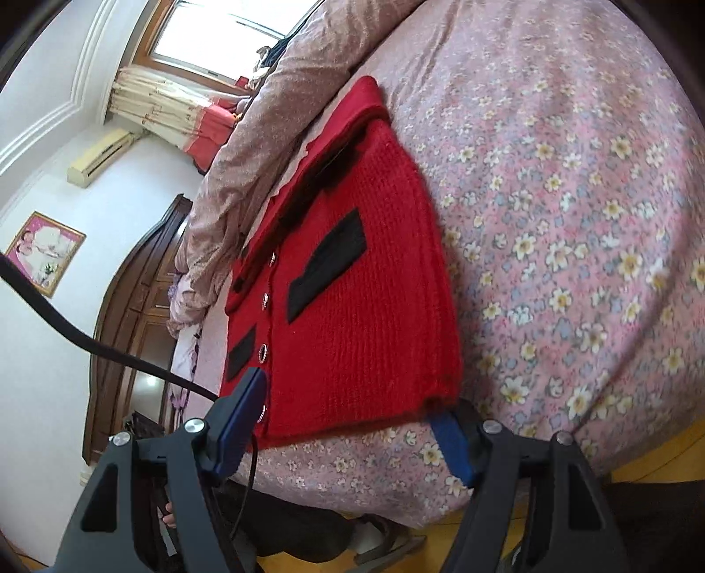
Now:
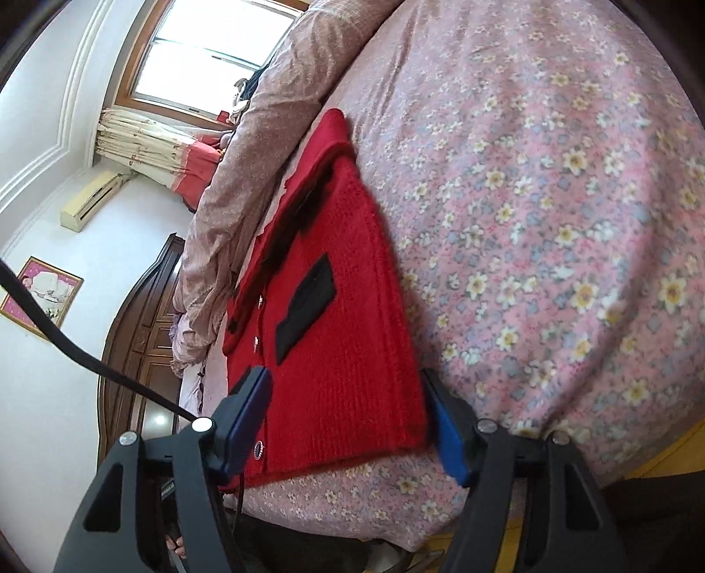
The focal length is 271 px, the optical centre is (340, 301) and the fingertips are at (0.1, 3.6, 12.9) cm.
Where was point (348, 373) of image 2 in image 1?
[376, 331]
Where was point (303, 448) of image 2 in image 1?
[314, 410]
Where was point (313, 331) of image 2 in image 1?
[335, 287]
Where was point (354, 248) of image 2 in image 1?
[391, 203]
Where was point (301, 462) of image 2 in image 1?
[310, 425]
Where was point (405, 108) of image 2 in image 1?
[449, 80]
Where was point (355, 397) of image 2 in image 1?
[383, 356]
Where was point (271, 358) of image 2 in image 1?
[281, 317]
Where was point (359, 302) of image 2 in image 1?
[395, 256]
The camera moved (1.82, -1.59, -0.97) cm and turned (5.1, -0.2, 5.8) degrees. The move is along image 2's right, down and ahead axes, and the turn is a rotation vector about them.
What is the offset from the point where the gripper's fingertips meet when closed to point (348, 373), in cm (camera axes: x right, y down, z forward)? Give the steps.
Match in image 1: (376, 331)
Lens distortion: small
With the camera's turn undone = (376, 331) rotated by (-5.1, 0.2, -5.8) degrees = (382, 352)
Disparity in x = 382 - 348 = 34 px
Pixels from centre = 382 - 340 = 42 px
Depth = (focal length × move right - pixels from centre × move ahead) / disparity = (271 × 1.82 - 42 × (-0.97)) / 34 = (493.22 - (-40.74)) / 34 = 533.96 / 34 = 15.7 cm
Right of the camera = (x - centre x) × depth / focal length = (348 - 340) × 15.7 / 271 = 0.5 cm
Down from the camera = (y - centre y) × depth / focal length = (373 - 301) × 15.7 / 271 = 4.2 cm
From the fingertips = (right, down, depth) - fingertips = (0.5, 4.2, 15.7) - (0.1, 3.6, 12.9) = (0.4, 0.6, 2.8) cm
Would the fingertips close on that exact spot? no
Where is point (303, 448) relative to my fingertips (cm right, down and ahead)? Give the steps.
Match in image 1: (314, 410)
Lens distortion: too large to triangulate
Depth by eye ≈ 17.0 cm
Right of the camera ≈ -2.6 cm
Down from the camera ≈ 10.3 cm
From the fingertips = (right, down, depth) - fingertips = (-2.6, 10.3, 17.0) - (0.1, 3.6, 12.9) = (-2.7, 6.7, 4.1) cm
Would the fingertips close on that exact spot? no
